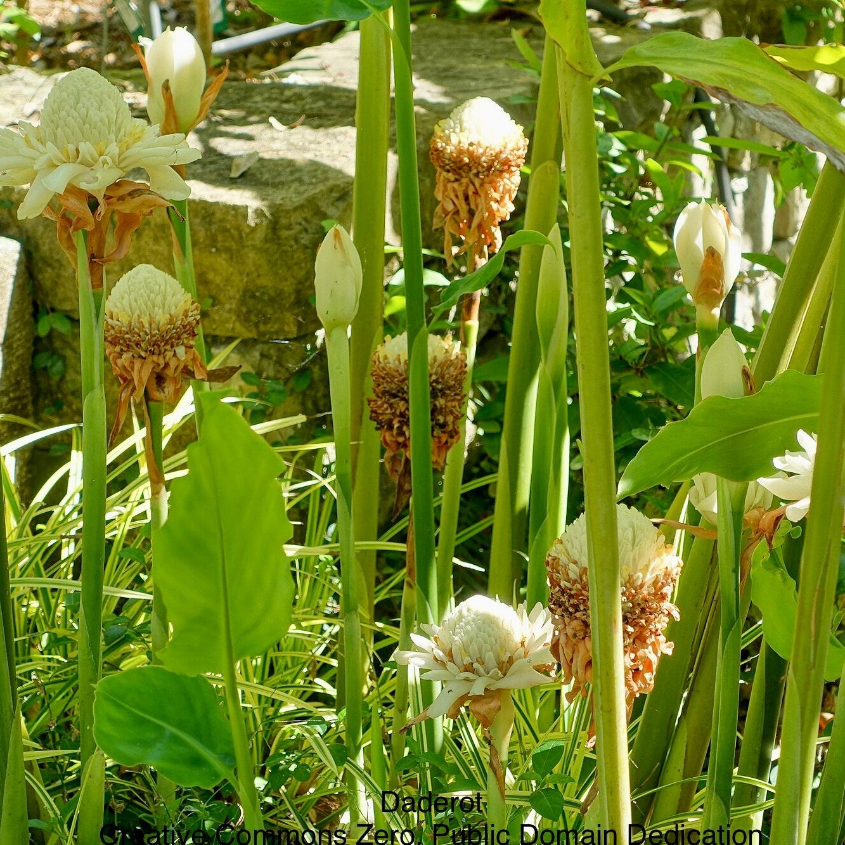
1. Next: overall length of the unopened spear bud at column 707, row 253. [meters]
0.11
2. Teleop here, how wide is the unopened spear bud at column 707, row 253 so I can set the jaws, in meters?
0.06
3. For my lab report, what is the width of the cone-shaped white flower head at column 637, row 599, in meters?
0.13
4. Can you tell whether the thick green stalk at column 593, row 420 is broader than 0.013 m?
yep
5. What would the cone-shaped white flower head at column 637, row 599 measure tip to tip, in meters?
0.20
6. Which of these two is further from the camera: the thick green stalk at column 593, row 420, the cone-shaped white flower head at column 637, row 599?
cone-shaped white flower head
